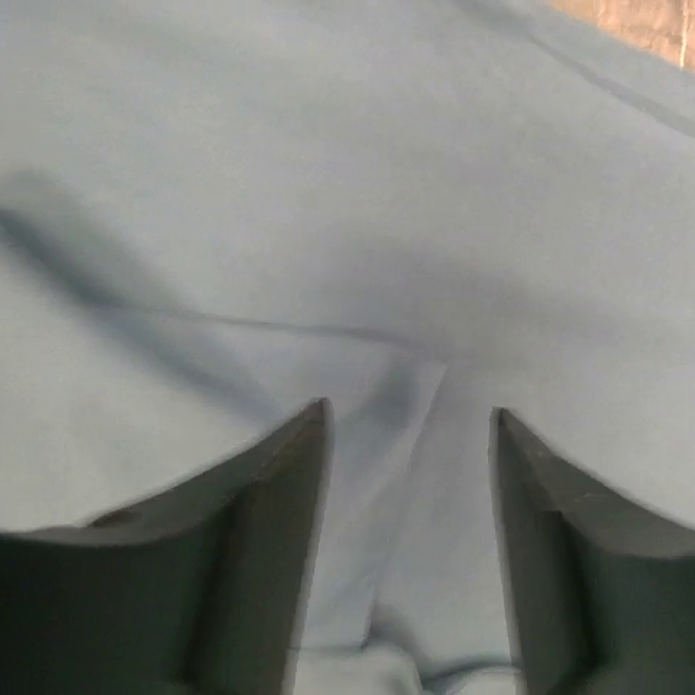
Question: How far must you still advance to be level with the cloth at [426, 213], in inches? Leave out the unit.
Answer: 4.3

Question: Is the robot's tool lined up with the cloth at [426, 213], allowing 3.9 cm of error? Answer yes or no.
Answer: yes

